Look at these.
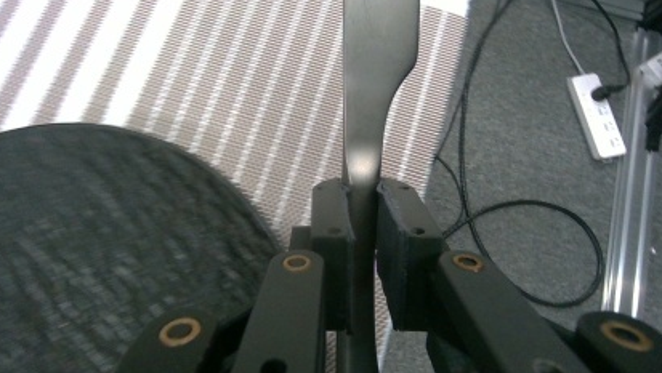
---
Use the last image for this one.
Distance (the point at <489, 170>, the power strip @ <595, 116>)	33.4 centimetres
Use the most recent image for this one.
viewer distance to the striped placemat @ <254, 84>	18.0 centimetres
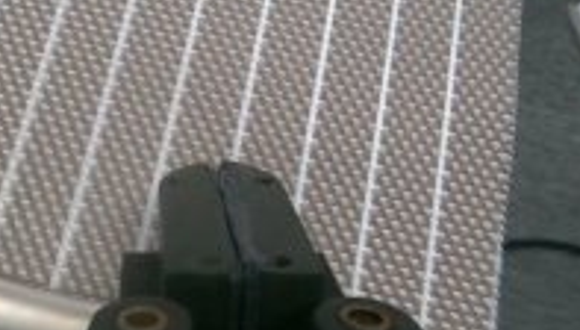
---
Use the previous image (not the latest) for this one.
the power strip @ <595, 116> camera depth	91.6 centimetres
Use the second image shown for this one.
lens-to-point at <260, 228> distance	8.4 centimetres
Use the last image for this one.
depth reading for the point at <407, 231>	12.3 centimetres
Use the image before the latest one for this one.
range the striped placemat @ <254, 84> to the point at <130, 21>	7.7 centimetres
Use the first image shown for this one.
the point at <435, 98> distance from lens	18.1 centimetres
